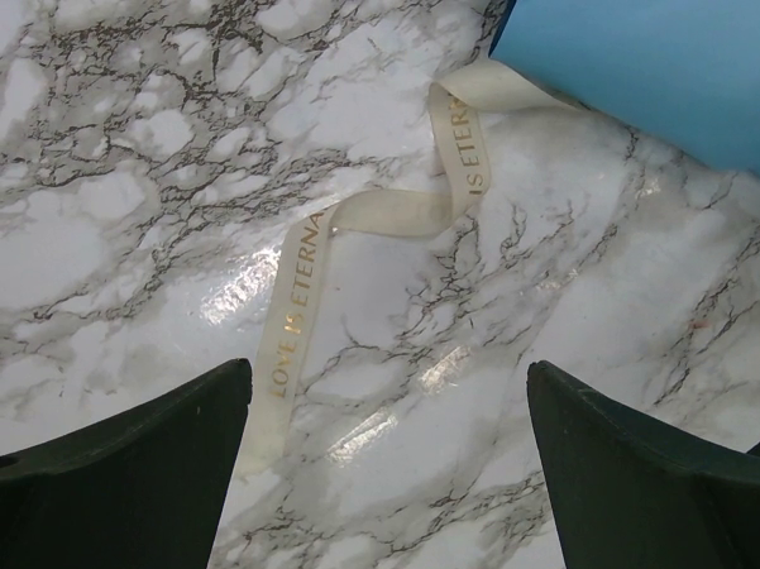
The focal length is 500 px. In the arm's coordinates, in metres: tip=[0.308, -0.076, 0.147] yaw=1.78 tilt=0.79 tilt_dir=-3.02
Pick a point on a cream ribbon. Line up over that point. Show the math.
Cream ribbon: at (487, 87)
Going straight down, the gripper lands at: (377, 322)
Gap right in the picture ≈ 0.058 m
Gap up in the picture ≈ 0.124 m
Picture right, in the arm's axes = (cos(yaw), sin(yaw)) = (cos(1.78), sin(1.78)) = (-0.208, 0.978)
Picture up, in the arm's axes = (-sin(yaw), cos(yaw)) = (-0.978, -0.208)
Move = gap right · picture right + gap up · picture up = 0.058 · (-0.208, 0.978) + 0.124 · (-0.978, -0.208) = (-0.133, 0.031) m
New position = tip + move = (0.308, -0.076) + (-0.133, 0.031) = (0.175, -0.045) m
Length of the move = √((-0.133)² + 0.031²) = 0.137 m
Lined up to begin with (within 0.02 m)? 0.137 ≥ 0.02, so no
